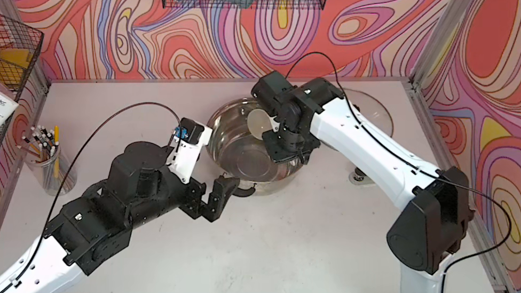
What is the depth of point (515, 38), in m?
0.862
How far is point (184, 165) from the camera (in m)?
0.587
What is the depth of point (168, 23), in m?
1.112
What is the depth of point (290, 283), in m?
0.845
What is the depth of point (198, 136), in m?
0.586
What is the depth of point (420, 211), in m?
0.473
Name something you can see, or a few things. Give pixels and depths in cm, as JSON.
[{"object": "yellow object in basket", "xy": [9, 64], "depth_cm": 79.1}, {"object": "clear pen holder cup", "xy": [42, 151], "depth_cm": 87.4}]
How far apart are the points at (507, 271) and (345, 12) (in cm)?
74.3
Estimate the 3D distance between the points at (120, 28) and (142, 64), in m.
0.138
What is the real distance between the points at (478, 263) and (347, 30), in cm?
66.6
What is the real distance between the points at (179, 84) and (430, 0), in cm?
75.9
